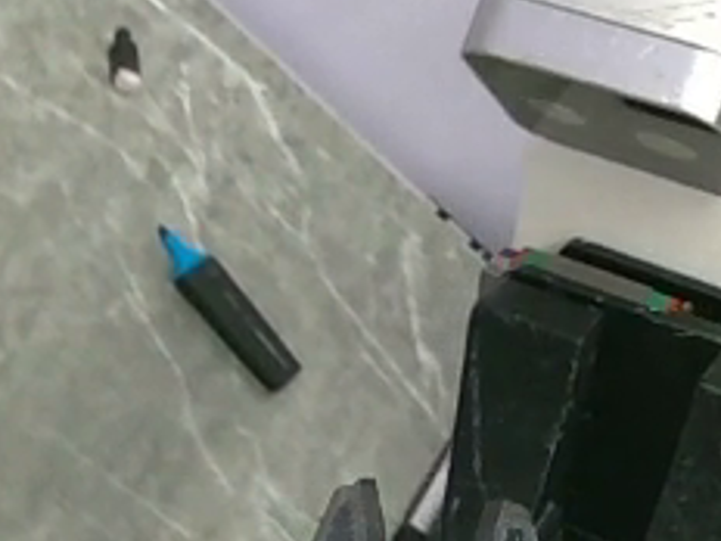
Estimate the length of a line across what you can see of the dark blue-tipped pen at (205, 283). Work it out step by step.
Real span ≈ 9.9 cm
Edge pixels: (159, 228), (287, 380)
Apparent span = √((287 − 159)² + (380 − 228)²) = 199 px
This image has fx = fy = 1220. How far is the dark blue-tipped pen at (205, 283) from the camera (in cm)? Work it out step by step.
Depth = focal length × real span / apparent span = 1220 × 9.9 / 199 = 60.7 cm
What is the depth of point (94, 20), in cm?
66.7
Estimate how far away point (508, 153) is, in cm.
79.4
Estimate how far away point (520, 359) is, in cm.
20.0
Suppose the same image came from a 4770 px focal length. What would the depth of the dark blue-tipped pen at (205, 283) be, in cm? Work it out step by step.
Depth = focal length × real span / apparent span = 4770 × 9.9 / 199 = 237.3 cm
